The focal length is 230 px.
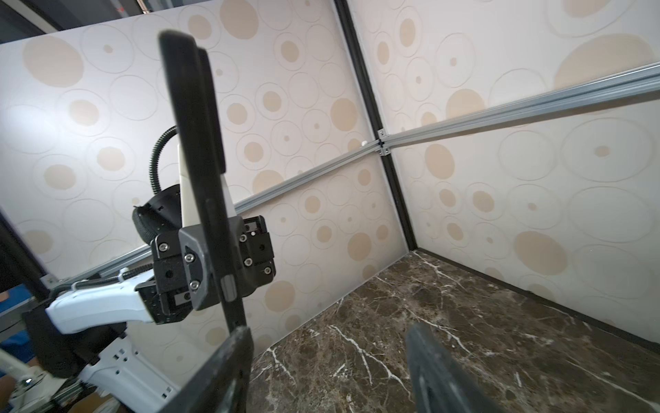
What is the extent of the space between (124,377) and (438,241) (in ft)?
2.862

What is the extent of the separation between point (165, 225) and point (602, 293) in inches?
30.40

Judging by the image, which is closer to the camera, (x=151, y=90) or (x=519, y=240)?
(x=519, y=240)

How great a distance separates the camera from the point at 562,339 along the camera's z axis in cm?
45.3

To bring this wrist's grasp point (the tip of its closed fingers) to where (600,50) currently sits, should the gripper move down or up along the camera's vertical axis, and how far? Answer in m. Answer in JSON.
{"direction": "up", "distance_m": 0.262}

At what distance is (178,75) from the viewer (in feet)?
0.218

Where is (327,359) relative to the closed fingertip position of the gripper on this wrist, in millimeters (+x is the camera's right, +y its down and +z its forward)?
(-5, 334, 519)

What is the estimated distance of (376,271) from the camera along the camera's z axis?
935 millimetres

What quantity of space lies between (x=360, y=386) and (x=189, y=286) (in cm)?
49.3

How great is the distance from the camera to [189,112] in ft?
0.232

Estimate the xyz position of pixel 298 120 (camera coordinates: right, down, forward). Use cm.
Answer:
(-10.5, -25.9, 76.5)

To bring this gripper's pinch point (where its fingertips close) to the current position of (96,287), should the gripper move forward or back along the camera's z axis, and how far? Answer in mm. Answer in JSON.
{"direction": "forward", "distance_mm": 239}

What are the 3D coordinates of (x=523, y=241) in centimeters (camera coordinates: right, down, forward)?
(47.1, 8.4, 56.4)

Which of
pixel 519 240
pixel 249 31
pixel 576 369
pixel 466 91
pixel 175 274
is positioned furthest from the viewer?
pixel 249 31

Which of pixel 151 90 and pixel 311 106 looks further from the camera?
pixel 311 106

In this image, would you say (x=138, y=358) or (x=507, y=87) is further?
(x=507, y=87)

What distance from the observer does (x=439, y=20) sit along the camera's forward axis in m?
0.527

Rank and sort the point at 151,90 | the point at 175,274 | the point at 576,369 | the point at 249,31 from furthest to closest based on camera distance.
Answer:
the point at 249,31
the point at 151,90
the point at 576,369
the point at 175,274

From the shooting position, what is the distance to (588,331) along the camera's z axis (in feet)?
1.473

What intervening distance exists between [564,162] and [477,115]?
173 millimetres

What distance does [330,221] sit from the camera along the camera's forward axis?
0.842 meters

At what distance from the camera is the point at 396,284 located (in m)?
0.777

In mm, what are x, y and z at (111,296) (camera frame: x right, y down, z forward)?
(-295, 116, 312)

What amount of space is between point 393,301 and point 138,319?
620 mm

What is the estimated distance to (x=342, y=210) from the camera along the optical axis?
0.855 metres

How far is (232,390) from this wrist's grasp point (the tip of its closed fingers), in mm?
37

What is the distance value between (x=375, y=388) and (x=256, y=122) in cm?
72.7
